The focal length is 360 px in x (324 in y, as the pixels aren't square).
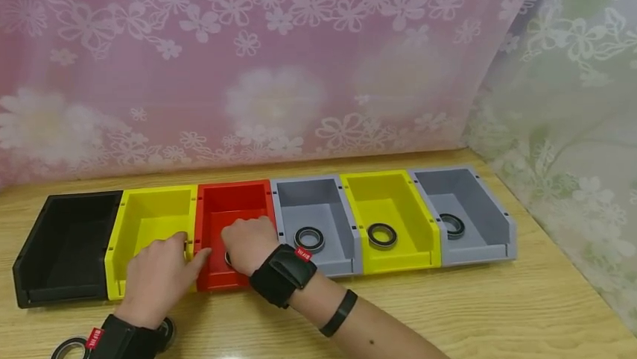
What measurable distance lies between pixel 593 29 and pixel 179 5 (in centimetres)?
53.6

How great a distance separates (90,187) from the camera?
2.202ft

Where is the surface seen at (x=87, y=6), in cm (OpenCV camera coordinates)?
(-30.2, -25.0, 42.0)

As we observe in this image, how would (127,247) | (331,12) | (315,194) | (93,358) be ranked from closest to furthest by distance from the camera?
1. (93,358)
2. (331,12)
3. (127,247)
4. (315,194)

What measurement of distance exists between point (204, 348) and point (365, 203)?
1.223 feet

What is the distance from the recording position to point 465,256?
59.8cm

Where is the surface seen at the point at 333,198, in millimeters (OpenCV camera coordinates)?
(26, 36, 661)

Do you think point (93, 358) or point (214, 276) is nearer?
point (93, 358)

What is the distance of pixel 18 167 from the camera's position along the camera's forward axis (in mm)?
612

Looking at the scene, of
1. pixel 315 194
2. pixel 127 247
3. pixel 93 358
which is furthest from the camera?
pixel 315 194

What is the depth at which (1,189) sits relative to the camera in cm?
63.8

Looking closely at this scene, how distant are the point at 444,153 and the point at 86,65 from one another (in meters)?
0.729

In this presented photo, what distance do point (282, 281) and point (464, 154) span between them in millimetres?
574

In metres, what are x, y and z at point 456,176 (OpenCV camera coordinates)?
(0.257, -0.009, 0.709)

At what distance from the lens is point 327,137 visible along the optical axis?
687mm

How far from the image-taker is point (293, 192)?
629mm

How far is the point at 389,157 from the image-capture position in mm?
829

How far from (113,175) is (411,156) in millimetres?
642

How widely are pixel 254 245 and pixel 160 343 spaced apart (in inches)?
6.07

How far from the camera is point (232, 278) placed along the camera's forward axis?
1.766ft

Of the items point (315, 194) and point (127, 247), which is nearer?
point (127, 247)

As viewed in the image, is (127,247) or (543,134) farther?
(543,134)

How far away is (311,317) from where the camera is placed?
0.426 meters
